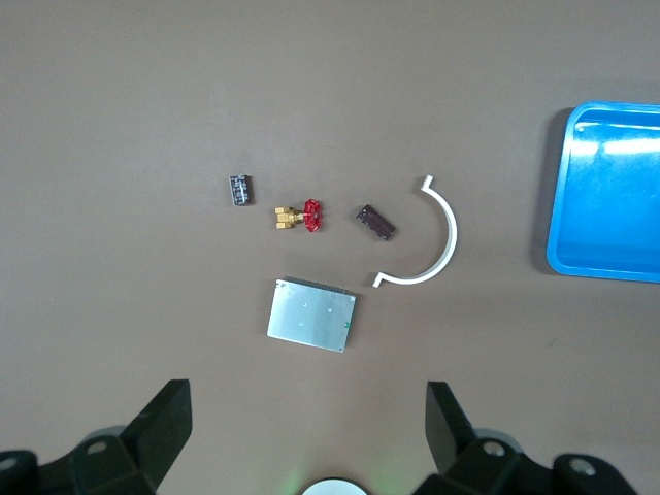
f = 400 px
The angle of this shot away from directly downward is 8 deg.
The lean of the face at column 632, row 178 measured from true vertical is 90 deg.
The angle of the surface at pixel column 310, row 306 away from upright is 89 deg.
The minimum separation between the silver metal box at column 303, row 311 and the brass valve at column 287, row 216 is 8.0 centimeters.
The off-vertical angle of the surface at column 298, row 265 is 90 deg.
